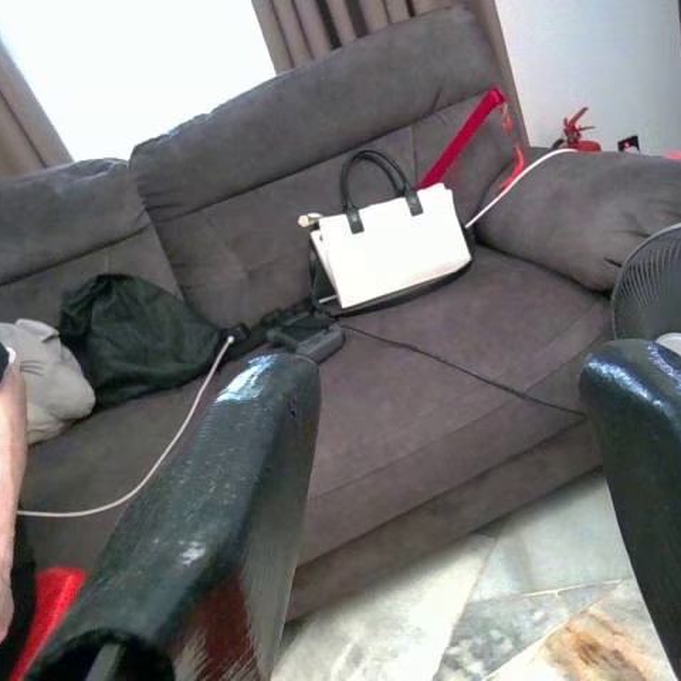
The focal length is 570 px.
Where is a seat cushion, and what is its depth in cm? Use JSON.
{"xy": [412, 426], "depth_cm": 89.0}
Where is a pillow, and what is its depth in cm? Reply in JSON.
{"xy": [582, 209], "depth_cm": 97.7}
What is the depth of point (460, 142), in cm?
122.1
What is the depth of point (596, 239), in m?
0.93
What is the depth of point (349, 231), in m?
1.14
